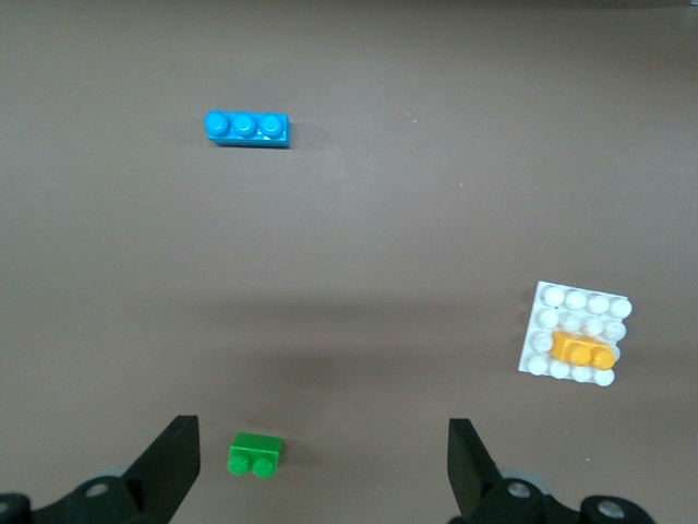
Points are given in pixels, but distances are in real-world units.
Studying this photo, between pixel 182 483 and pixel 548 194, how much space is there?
55.6cm

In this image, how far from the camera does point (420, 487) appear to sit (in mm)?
606

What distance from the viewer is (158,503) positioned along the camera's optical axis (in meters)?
0.12

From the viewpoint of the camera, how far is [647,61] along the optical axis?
0.54m

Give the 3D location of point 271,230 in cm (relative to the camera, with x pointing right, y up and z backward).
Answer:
(-10.6, 4.7, -55.3)

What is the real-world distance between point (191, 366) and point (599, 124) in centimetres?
63.2

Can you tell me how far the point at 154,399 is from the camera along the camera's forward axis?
22.65 inches

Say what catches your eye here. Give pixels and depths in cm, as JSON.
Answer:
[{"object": "yellow block", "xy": [581, 352], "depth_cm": 53.5}, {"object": "green brick", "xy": [255, 453], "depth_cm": 54.4}, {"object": "blue brick", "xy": [249, 128], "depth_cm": 49.1}]

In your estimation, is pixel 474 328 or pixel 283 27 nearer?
pixel 283 27

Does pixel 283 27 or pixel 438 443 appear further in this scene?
pixel 438 443

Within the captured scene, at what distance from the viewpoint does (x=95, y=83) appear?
1.719 ft

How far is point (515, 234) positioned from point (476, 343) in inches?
6.21

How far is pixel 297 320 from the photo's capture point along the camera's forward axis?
22.41 inches

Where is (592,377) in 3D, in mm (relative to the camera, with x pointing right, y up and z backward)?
(334, -153, -582)

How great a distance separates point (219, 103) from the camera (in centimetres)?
53.2

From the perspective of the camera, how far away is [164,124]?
1.747 feet

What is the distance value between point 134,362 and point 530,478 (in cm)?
58.3
